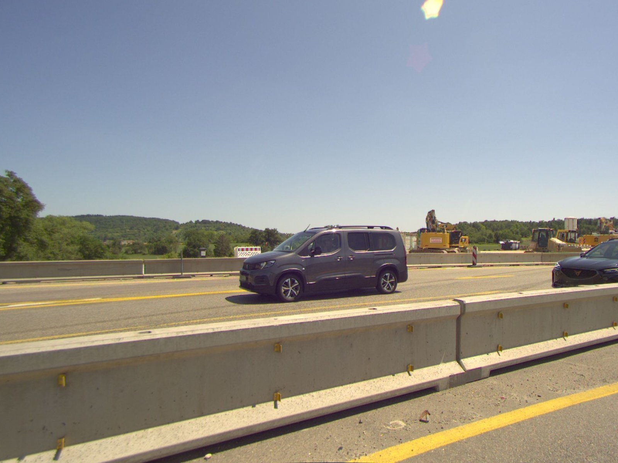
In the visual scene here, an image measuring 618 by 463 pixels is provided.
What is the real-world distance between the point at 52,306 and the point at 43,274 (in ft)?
29.0

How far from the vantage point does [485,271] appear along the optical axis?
16.4 m

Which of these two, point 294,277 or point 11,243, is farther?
point 11,243

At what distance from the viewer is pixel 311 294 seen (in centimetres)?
988

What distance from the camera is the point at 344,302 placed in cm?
841

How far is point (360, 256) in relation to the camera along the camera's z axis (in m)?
10.2

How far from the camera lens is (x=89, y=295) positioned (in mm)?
9894

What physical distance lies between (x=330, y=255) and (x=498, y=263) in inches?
643

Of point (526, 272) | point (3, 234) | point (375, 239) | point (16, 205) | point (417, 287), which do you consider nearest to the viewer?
point (375, 239)

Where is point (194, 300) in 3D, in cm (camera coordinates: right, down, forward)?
(-267, 156, 909)

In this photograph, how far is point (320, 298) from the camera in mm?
9063

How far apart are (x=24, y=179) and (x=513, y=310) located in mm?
54859

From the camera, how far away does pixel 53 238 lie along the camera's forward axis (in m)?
50.9

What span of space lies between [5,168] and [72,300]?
1969 inches

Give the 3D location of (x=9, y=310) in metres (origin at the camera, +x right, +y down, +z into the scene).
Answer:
(-6.00, 1.54, 8.05)

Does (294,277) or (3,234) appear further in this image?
(3,234)

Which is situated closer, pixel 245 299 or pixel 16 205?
pixel 245 299

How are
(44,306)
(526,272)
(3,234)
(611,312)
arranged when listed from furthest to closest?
1. (3,234)
2. (526,272)
3. (44,306)
4. (611,312)

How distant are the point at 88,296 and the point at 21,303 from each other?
127 centimetres

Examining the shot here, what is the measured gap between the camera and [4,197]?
145 ft

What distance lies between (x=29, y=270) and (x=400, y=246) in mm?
14396

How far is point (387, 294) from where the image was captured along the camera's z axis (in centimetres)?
979

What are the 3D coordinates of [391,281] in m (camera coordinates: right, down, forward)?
(2.36, 1.36, 10.66)
